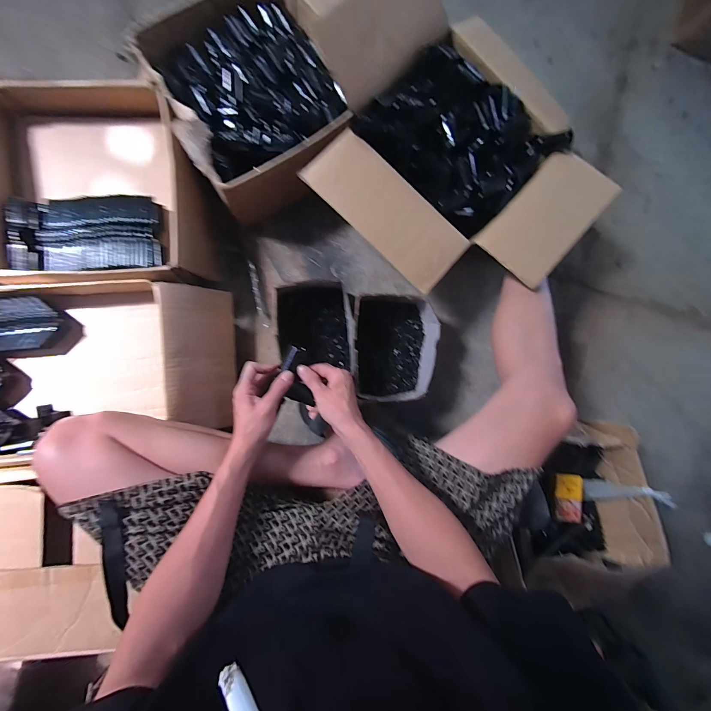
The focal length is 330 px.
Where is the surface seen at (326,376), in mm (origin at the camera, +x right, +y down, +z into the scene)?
(-45, 33, 517)

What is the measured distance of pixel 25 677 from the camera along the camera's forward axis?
0.623 meters

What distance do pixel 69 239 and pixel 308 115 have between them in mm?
482

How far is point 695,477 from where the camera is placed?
2.615 ft

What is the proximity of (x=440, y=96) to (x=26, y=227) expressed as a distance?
2.492 feet

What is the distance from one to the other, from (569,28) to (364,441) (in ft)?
3.556

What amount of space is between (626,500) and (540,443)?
1.303 ft

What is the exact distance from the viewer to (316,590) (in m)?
0.376

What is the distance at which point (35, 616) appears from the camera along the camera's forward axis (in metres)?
0.513

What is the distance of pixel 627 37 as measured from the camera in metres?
0.783

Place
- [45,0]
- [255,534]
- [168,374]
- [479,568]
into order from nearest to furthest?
[479,568] < [255,534] < [168,374] < [45,0]

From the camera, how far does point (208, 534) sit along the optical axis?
0.402 meters

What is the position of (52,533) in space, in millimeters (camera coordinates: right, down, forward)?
(-485, 285, 519)

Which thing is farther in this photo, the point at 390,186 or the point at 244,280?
the point at 244,280

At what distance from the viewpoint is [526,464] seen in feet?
1.588

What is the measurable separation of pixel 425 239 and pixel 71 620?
854 millimetres

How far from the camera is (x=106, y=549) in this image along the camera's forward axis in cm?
40.5

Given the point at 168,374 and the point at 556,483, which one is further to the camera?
the point at 556,483

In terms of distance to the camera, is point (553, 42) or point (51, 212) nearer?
point (51, 212)

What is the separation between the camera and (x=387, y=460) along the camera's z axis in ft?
1.493

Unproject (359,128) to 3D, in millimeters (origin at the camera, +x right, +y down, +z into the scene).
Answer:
(7, -405, 579)

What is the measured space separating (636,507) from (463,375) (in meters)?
0.439

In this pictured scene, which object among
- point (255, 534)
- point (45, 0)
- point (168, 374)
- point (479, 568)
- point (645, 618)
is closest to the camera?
point (479, 568)
